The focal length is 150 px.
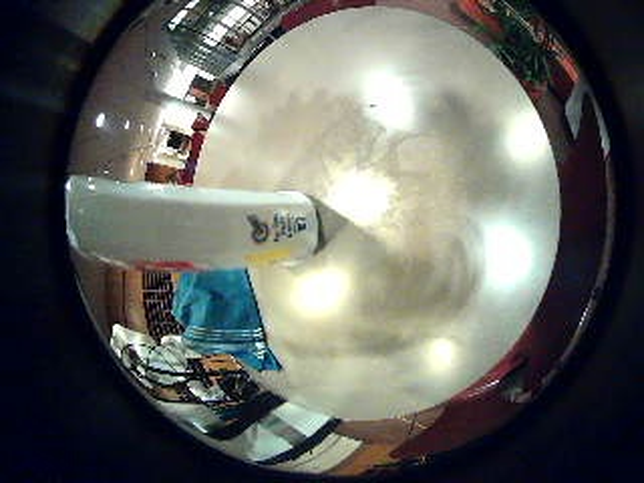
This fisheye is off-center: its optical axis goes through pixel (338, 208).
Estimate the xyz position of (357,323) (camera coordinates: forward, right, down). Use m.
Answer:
(0.102, 0.012, 0.101)

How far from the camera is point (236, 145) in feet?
0.827

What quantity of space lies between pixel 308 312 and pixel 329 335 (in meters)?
0.029

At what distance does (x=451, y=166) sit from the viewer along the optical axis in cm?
8.6

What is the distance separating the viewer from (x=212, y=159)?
347 millimetres

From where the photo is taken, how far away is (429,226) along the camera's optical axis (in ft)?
0.292

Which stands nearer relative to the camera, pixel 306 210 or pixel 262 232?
pixel 262 232

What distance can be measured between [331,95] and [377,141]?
3.31 inches

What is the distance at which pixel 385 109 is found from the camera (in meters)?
0.113

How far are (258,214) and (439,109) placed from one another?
0.466 feet

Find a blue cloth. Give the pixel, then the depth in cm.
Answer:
(224, 316), 14.0 cm

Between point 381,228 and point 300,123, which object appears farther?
point 300,123

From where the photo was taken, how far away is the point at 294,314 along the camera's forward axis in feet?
0.437

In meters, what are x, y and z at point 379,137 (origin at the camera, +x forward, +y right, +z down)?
(0.113, 0.029, -0.049)

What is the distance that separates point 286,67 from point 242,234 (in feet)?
0.997

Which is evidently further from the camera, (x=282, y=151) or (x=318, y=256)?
(x=282, y=151)

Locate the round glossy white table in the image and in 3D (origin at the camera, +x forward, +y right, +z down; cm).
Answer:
(443, 182), at (8.7, 6.7, -1.2)

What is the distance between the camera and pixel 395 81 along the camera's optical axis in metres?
0.111

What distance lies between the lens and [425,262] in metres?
0.087
